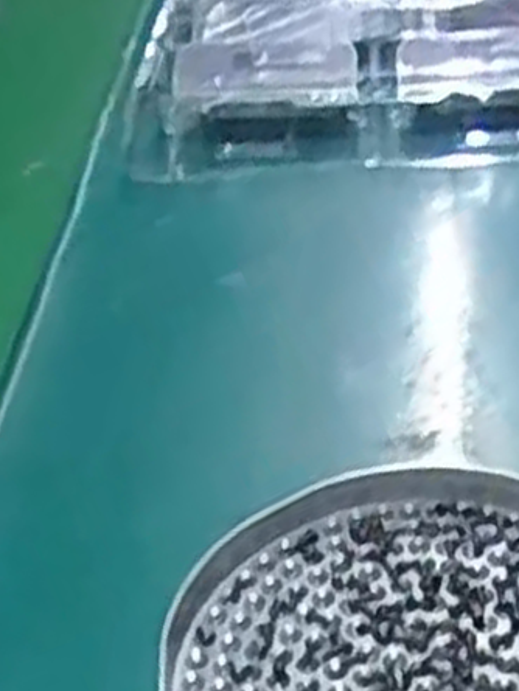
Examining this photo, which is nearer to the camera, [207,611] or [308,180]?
[207,611]

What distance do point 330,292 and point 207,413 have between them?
73 mm

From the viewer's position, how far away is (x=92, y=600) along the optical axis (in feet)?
1.123

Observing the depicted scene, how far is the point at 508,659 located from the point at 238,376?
19.4 centimetres

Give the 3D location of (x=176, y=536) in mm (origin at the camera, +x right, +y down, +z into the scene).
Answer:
(-25, 58, 376)

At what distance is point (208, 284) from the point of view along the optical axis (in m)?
0.456

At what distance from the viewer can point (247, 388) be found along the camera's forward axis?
0.446 metres

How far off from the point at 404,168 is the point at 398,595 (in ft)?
0.782

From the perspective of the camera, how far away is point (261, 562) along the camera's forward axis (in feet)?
1.006

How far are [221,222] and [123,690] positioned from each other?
21.0 centimetres

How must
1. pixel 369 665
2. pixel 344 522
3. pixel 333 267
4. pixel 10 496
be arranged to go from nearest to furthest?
pixel 369 665 → pixel 344 522 → pixel 10 496 → pixel 333 267

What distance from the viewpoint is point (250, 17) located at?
1.817ft

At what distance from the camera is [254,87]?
0.520m

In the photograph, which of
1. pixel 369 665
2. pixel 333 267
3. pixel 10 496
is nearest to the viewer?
pixel 369 665

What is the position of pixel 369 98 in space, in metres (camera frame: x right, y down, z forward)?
(0.045, -0.099, 0.510)

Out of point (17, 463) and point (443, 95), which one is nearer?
point (17, 463)

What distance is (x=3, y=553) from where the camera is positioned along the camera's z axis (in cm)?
34.0

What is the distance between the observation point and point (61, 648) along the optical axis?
0.325 meters

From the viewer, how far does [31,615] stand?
0.330m

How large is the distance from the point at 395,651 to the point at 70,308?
0.643ft

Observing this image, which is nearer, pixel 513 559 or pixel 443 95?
pixel 513 559

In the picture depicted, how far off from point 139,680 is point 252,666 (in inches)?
2.30

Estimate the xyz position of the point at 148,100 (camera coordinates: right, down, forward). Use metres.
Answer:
(-0.044, -0.099, 0.523)
